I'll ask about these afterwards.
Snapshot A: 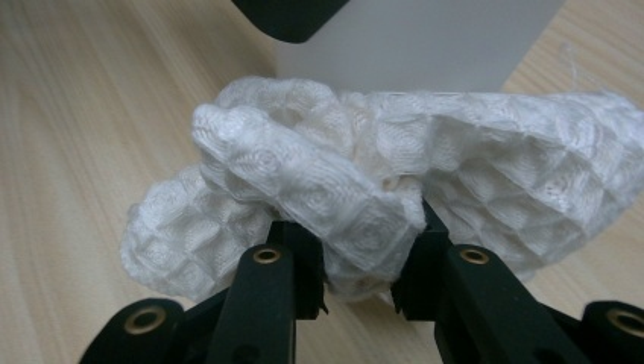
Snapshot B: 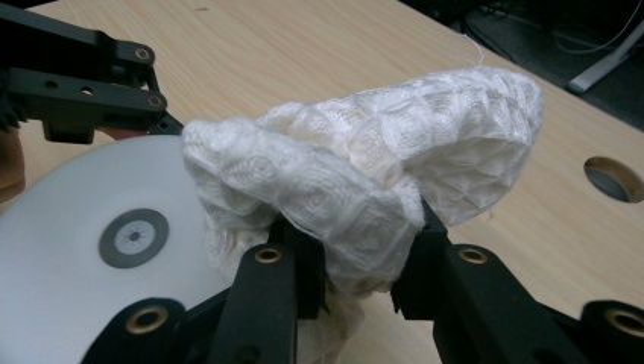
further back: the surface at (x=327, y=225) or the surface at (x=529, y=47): surface at (x=529, y=47)
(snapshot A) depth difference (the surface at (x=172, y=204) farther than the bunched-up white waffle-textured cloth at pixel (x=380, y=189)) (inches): 0.8
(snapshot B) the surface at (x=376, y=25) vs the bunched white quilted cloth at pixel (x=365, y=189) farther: surface at (x=376, y=25)
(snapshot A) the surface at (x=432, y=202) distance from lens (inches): 3.6
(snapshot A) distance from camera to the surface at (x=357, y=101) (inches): 3.2
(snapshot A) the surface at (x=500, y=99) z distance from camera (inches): 3.1
